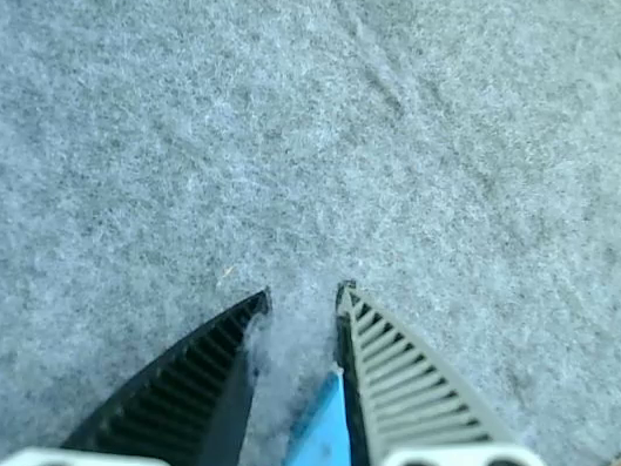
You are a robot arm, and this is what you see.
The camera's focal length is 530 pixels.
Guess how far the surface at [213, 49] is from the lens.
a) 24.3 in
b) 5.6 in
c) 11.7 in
b
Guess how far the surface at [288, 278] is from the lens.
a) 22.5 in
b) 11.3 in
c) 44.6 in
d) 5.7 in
d
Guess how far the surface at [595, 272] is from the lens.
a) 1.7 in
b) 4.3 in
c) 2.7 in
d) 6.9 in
d
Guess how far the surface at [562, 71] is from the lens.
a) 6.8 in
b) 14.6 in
a
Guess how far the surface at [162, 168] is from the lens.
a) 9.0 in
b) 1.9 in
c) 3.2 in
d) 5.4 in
d
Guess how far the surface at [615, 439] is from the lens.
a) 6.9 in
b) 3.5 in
a
